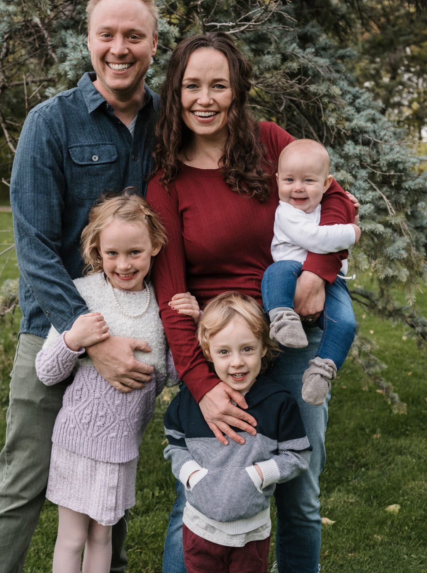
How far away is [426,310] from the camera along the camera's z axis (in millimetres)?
8087

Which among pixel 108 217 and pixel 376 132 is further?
pixel 376 132

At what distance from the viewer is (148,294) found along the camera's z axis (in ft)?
7.71

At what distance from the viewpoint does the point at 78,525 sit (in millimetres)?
2354

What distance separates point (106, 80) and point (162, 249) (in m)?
0.62

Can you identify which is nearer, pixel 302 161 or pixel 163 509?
pixel 302 161

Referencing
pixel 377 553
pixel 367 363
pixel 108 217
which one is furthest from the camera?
pixel 367 363

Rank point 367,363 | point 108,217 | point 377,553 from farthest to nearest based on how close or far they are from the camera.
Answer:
1. point 367,363
2. point 377,553
3. point 108,217

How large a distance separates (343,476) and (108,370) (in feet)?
8.29

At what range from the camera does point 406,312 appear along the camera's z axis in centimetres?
436

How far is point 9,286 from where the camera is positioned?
4105 millimetres

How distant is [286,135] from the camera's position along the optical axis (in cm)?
257

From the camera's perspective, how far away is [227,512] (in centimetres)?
213

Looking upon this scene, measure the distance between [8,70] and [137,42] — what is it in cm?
173

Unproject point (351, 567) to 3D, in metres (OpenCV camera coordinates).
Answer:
(0.67, 1.37, 3.24)

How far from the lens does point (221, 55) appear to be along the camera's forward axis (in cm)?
224

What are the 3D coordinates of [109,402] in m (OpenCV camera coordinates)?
(-0.36, 0.40, 2.27)

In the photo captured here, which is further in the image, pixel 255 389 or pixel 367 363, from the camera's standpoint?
pixel 367 363

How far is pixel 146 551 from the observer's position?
3.36 meters

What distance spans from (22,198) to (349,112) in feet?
7.04

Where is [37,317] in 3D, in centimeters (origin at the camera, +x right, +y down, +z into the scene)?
(-64, 11, 239)

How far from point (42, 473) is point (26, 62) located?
7.91 ft

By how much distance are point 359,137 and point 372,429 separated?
2.30m
